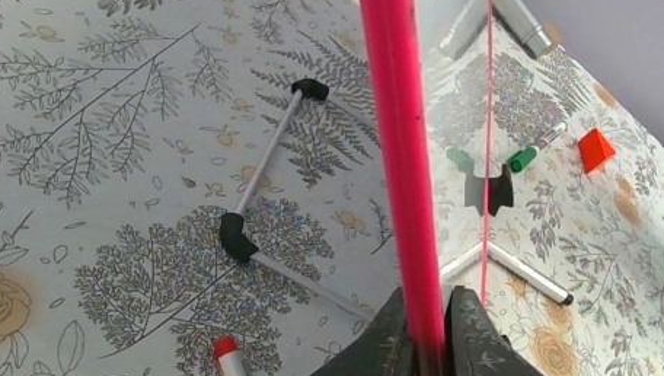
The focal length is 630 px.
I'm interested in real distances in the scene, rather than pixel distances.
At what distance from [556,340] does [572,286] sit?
0.065 meters

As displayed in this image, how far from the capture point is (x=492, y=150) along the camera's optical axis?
50.3cm

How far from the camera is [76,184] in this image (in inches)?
11.47

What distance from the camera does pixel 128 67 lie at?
35.1 centimetres

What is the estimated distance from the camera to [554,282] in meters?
0.439

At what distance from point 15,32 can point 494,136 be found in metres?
0.346

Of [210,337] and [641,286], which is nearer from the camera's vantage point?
[210,337]

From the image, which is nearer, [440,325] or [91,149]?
[440,325]

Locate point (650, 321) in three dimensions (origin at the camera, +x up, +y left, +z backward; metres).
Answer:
(-0.110, -0.262, -0.477)

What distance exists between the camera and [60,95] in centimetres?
31.7

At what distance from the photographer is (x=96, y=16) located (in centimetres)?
36.2

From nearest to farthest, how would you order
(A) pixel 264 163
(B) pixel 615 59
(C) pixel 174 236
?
(C) pixel 174 236 → (A) pixel 264 163 → (B) pixel 615 59

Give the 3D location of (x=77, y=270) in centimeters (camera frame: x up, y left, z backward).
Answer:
(-3.3, 9.9, -26.7)

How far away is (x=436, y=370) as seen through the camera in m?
0.112

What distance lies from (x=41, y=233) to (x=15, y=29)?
0.115 metres

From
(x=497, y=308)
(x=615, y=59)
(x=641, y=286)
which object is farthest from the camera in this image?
(x=615, y=59)

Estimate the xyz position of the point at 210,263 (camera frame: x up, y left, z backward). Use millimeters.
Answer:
(-35, 54, -300)

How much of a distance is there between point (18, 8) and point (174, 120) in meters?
0.087

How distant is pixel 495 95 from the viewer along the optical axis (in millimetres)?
574

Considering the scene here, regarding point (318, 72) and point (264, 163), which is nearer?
point (264, 163)

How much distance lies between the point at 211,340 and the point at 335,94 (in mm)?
210

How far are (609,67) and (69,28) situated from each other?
670mm

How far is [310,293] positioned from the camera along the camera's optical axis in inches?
12.51
